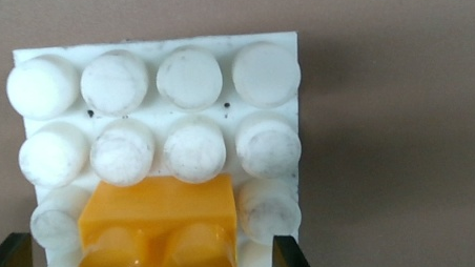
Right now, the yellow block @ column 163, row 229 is 1.1 cm from the gripper tips.
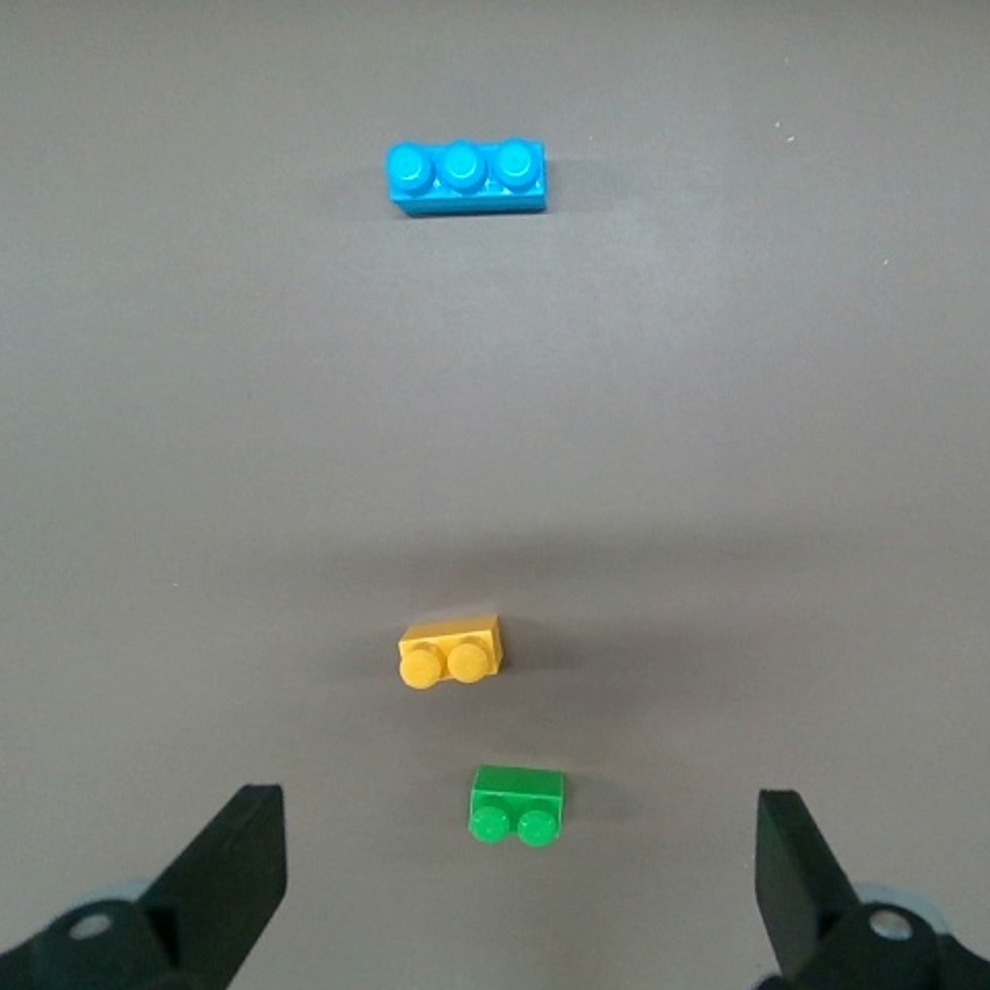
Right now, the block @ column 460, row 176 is 39.5 cm from the gripper tips.
